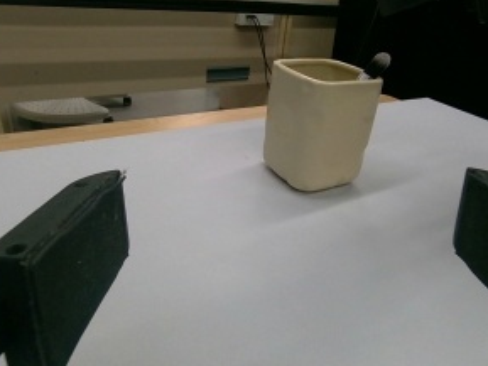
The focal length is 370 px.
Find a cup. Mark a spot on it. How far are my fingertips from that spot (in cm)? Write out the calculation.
Where the fingertips would meet: at (283, 187), depth ≈ 11.4 cm
Cup: at (321, 105), depth ≈ 29.8 cm
Forward = object depth − fingertip depth = 29.8 − 11.4 = 18.4 cm
Right of the fingertips ≈ 4.7 cm
Down from the fingertips ≈ -5.5 cm
Straight-line distance = √(forward² + right² + down²) = √(18.4² + 4.7² + (-5.5)²) = 19.8 cm
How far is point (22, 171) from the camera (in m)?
0.33
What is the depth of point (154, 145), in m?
0.40
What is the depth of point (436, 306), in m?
0.24
